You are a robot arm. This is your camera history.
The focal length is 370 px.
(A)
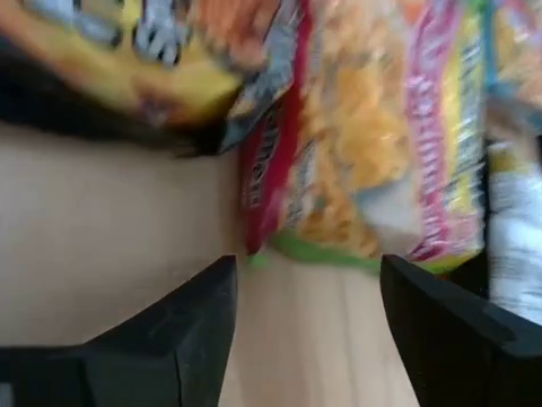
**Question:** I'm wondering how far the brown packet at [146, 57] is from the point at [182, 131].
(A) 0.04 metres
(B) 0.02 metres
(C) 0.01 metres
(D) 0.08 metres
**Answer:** B

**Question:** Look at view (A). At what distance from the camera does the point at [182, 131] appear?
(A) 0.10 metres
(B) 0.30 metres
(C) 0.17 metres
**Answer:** A

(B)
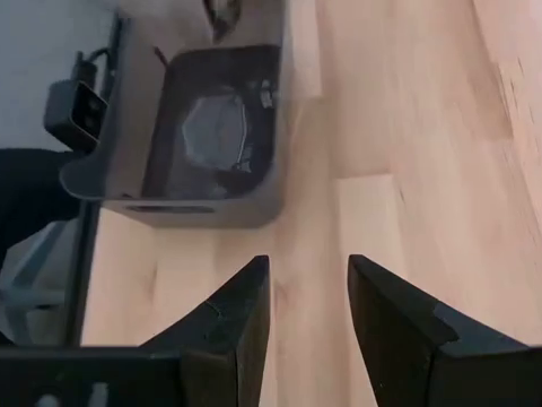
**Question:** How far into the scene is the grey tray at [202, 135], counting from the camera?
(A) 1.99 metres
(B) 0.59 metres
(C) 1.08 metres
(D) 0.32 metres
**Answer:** D

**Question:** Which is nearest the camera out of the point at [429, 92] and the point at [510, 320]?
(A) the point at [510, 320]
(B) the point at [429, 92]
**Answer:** A

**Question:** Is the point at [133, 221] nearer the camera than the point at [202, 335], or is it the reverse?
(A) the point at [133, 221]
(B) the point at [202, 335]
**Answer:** B

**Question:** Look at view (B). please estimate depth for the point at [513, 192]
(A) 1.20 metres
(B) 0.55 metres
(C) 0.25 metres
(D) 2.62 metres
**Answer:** C

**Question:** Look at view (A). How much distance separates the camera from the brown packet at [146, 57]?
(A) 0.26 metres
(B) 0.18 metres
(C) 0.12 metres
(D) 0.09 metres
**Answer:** D

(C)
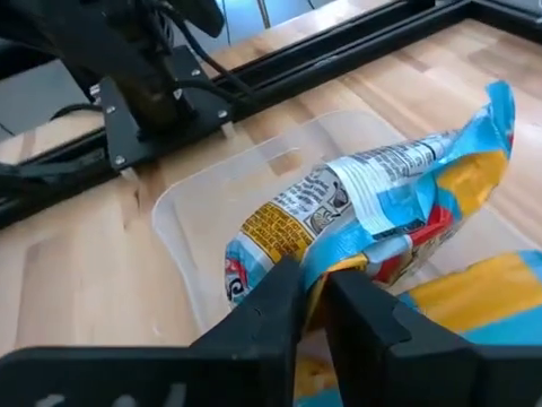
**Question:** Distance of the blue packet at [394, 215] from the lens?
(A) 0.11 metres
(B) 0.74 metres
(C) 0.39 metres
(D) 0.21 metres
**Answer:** A

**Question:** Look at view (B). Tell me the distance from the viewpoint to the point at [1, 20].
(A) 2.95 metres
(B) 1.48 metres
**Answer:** B

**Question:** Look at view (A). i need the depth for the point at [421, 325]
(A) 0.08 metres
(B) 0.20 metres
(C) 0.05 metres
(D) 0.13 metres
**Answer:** A

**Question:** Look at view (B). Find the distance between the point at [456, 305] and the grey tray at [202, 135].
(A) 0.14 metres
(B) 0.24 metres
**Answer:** B

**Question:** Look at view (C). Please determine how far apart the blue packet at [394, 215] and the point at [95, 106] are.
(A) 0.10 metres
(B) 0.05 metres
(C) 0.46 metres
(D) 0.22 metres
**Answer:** C

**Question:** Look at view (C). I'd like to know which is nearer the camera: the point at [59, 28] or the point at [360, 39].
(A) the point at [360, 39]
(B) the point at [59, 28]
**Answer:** B

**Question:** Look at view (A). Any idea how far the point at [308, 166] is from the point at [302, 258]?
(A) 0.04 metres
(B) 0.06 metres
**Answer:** A

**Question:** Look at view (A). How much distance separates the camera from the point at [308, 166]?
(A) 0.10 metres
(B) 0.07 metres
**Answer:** A

